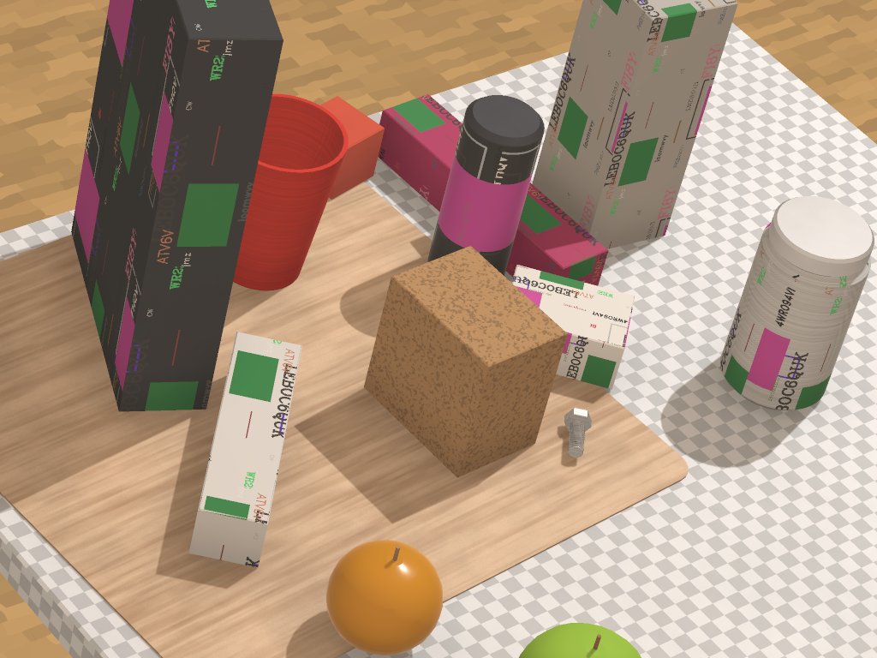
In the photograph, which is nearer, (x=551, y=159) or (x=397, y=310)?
(x=397, y=310)

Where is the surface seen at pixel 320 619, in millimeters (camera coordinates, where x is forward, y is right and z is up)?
(1979, -70, -173)

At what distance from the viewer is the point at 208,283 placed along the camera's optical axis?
202.5 cm

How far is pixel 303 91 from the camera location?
377.3cm

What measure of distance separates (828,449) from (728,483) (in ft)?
0.283

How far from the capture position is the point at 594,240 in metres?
2.248

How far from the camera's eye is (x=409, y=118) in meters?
2.311

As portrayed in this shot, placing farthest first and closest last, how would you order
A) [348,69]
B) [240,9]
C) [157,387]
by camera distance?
[348,69], [157,387], [240,9]

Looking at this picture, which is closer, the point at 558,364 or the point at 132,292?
the point at 132,292

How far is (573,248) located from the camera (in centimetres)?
223.6

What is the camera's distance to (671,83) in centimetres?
222.2

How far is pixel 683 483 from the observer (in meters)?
2.138

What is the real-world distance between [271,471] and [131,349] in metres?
0.120

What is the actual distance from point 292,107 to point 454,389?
9.41 inches

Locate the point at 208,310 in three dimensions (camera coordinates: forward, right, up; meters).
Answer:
(2.041, -0.141, 0.011)

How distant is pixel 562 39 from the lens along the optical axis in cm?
395.3

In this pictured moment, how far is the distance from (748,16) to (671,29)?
1908mm
